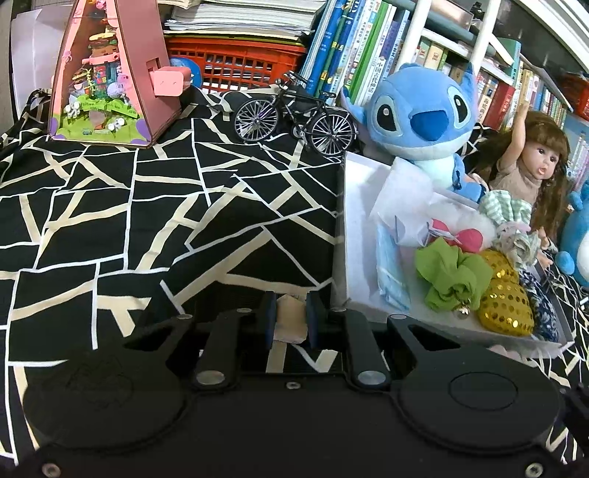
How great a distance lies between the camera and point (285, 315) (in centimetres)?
13.0

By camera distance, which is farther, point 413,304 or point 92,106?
point 92,106

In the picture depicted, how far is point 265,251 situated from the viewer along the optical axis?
209 mm

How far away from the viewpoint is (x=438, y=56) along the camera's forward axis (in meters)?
0.33

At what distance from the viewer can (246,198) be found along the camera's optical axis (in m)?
0.25

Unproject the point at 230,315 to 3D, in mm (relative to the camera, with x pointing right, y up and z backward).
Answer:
(-23, -30, -95)

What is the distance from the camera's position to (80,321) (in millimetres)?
124

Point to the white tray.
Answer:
(341, 235)

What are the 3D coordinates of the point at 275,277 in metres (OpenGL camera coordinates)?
(-0.012, -0.032, -0.193)

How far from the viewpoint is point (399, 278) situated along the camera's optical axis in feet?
0.63

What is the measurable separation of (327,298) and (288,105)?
0.28 m

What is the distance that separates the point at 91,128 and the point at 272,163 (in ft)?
0.81

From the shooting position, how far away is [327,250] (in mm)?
228

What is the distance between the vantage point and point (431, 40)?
0.32 meters

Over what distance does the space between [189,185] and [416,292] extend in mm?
224

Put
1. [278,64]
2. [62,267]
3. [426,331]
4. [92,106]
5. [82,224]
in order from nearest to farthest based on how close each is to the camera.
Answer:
1. [426,331]
2. [62,267]
3. [82,224]
4. [92,106]
5. [278,64]

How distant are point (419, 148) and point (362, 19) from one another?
212 mm

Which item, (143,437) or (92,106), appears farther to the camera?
(92,106)
